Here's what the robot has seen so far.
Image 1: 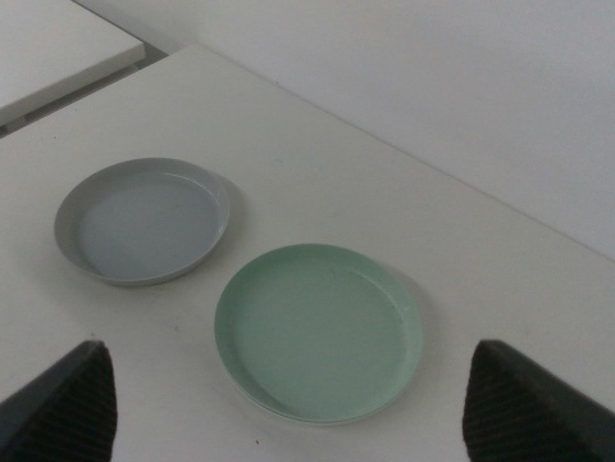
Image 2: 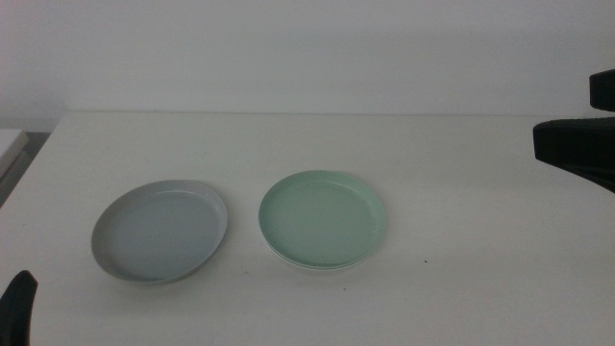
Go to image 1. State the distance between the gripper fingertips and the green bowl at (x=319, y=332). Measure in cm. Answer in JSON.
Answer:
{"estimate_cm": 42.5}
